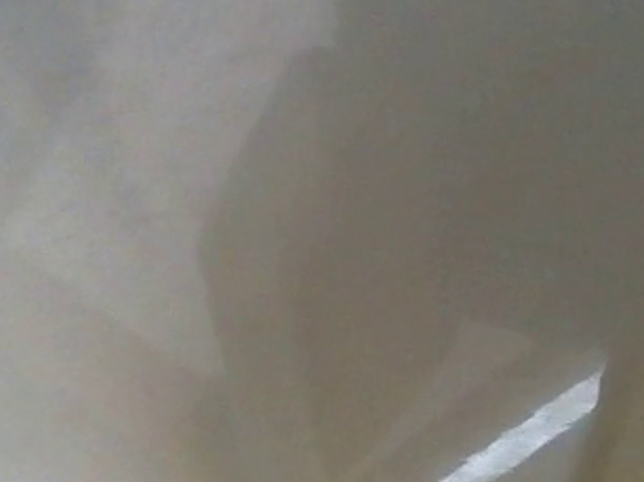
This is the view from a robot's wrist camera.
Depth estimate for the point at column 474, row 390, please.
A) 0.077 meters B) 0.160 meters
A
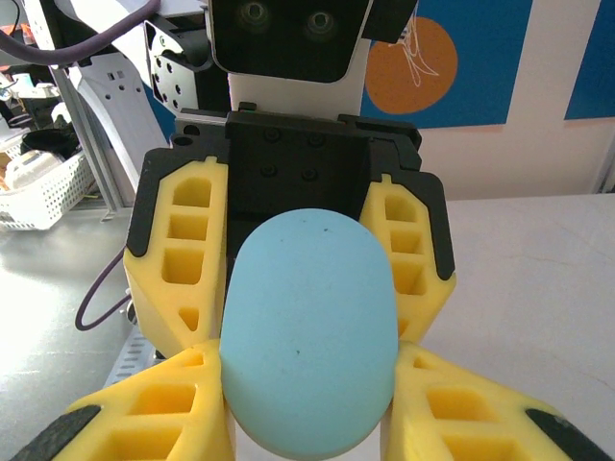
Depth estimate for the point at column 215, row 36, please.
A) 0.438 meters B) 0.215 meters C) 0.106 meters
C
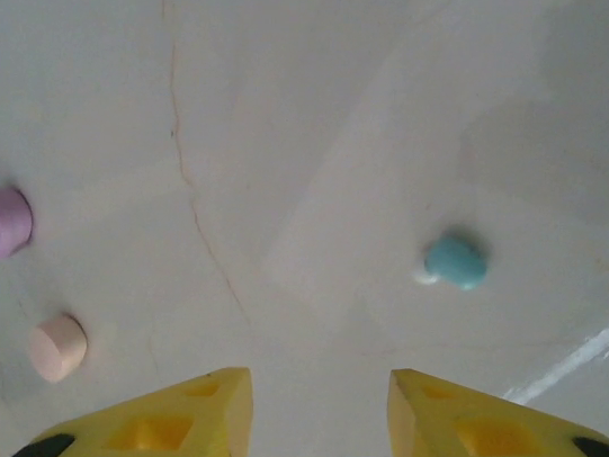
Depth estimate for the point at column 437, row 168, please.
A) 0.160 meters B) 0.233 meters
A
